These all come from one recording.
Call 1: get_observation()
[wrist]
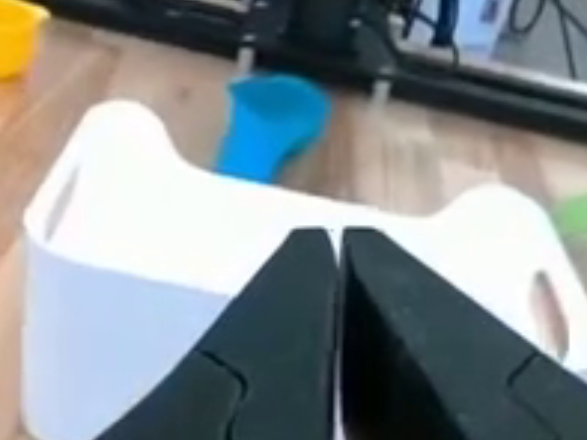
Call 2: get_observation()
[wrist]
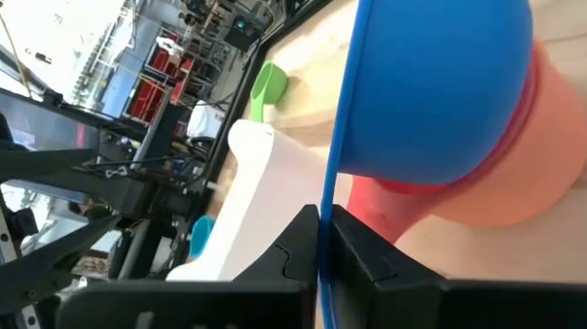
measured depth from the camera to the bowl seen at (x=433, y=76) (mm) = 80
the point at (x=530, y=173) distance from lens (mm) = 115
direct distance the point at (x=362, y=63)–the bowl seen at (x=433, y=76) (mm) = 19
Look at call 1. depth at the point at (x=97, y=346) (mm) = 307
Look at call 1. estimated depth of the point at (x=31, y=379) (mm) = 325
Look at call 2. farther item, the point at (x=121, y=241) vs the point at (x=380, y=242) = point at (x=121, y=241)
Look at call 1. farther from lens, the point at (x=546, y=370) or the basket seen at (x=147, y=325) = basket seen at (x=147, y=325)
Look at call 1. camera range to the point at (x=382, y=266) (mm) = 93
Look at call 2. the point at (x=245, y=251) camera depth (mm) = 206
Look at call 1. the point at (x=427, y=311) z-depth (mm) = 83
